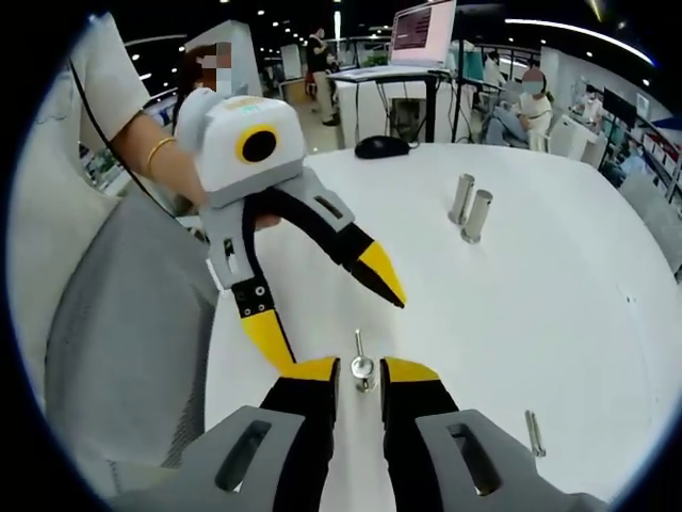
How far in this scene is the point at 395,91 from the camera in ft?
4.723

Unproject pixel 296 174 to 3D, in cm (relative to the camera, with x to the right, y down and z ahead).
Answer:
(-4.2, -6.4, 15.8)

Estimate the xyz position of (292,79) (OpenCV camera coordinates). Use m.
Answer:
(-1.415, -4.275, 3.950)

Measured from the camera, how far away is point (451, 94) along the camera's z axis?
4.549 feet

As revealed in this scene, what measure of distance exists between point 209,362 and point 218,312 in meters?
0.059

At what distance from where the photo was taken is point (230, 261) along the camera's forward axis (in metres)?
0.126

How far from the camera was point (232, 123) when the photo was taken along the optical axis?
9.2 centimetres

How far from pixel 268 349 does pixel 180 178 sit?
0.153m

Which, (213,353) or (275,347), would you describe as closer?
(275,347)

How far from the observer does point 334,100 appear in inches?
116.32

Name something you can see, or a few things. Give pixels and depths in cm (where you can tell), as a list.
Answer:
- mouse [382, 146]: 39.2 cm
- monitor [423, 32]

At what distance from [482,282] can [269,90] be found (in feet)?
20.603

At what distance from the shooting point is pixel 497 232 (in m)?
0.254

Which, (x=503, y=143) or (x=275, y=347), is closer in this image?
(x=275, y=347)

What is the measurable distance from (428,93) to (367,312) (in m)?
0.758

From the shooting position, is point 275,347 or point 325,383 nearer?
point 325,383

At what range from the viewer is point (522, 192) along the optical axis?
0.311m

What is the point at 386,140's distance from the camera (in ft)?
1.293
